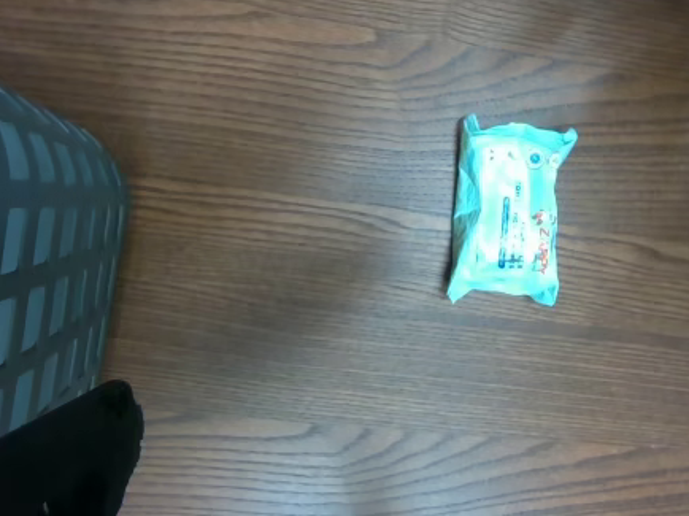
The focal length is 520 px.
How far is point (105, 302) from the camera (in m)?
0.311
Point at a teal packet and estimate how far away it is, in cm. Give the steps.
Location: (515, 153)
Opposite edges: (499, 290), (520, 125)
Size in the image = sqrt((520 - 499)**2 + (290 - 125)**2) = 166 px
Physical size ~ 11.5 cm
Distance from the camera = focal length * physical size / size in the image = 520 * 11.5 / 166 = 36.0 cm
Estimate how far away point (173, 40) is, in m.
0.346
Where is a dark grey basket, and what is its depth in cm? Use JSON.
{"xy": [10, 192], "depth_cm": 17.9}
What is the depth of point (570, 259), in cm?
38.6
